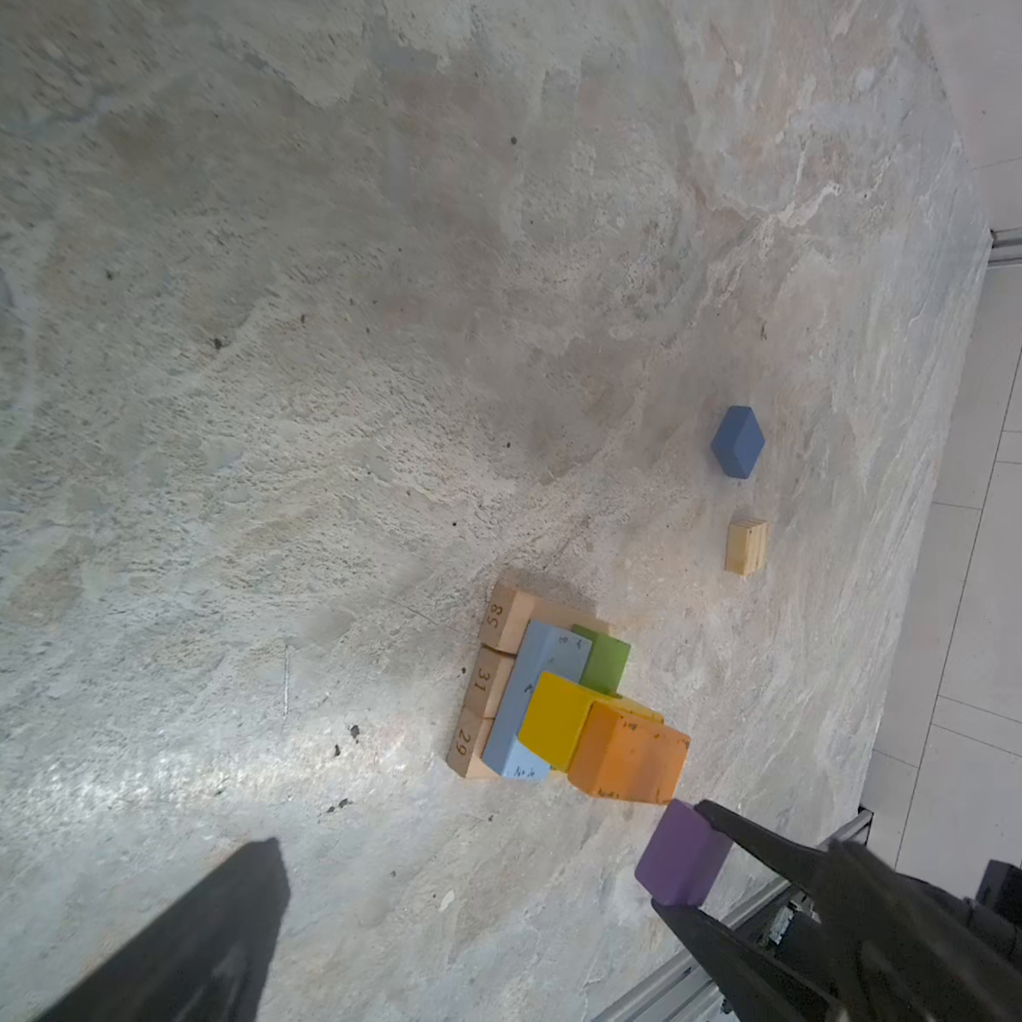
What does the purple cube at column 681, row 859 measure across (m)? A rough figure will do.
0.03 metres
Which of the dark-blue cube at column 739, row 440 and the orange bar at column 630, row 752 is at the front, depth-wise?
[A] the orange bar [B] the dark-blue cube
A
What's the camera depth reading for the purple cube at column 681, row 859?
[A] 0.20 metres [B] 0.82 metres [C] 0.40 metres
A
